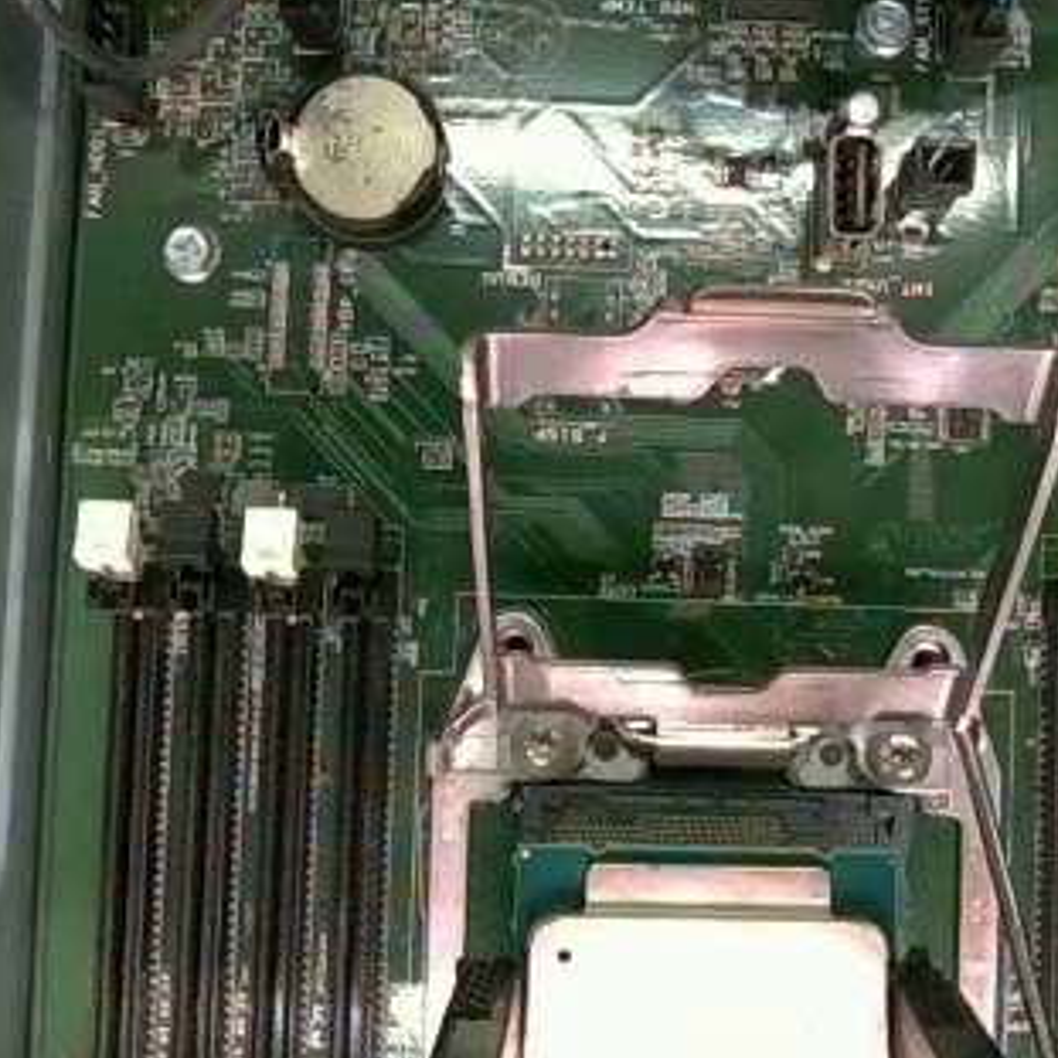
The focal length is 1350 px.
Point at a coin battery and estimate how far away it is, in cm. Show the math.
Pixel: (362, 147)
Endpoints: (317, 83), (407, 236)
Size in the image = √((407 - 317)² + (236 - 83)²) = 178 px
True size ≈ 2.3 cm
Distance from the camera = focal length · true size / size in the image = 1350 · 2.3 / 178 = 17.4 cm
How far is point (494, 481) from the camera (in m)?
0.18
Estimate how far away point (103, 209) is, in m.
0.18
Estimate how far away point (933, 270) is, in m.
0.19
